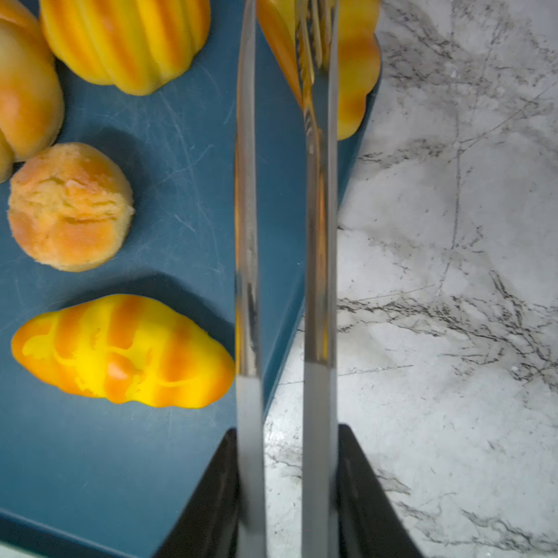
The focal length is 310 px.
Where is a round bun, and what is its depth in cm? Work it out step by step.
Position in the image: (72, 192)
Opposite edges: (9, 201), (133, 212)
Size in the image = sqrt((133 - 9)^2 + (212 - 201)^2) = 124 px
Real size ≈ 6.6 cm
Distance from the camera = focal length * real size / size in the image = 310 * 6.6 / 124 = 16.5 cm
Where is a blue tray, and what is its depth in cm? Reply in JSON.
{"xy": [69, 475], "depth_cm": 21.7}
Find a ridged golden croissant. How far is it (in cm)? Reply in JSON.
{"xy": [128, 43], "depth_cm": 16.1}
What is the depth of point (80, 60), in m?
0.169
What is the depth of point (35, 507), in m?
0.219
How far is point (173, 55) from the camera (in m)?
0.176
